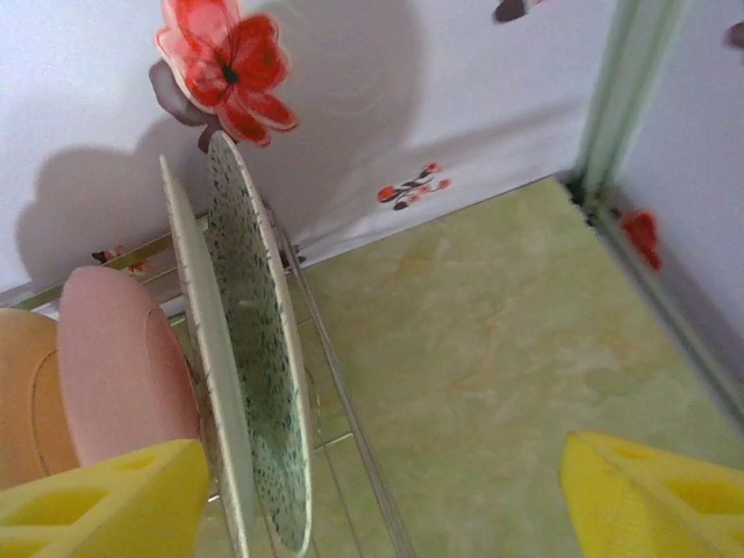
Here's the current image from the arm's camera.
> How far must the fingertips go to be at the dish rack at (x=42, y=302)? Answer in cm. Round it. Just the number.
41
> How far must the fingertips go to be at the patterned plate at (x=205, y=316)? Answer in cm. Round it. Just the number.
11
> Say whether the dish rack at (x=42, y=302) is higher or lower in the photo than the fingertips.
higher
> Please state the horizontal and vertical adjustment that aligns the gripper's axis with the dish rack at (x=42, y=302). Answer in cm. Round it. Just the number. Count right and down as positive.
[-29, 11]
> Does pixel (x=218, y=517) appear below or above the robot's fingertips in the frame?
below
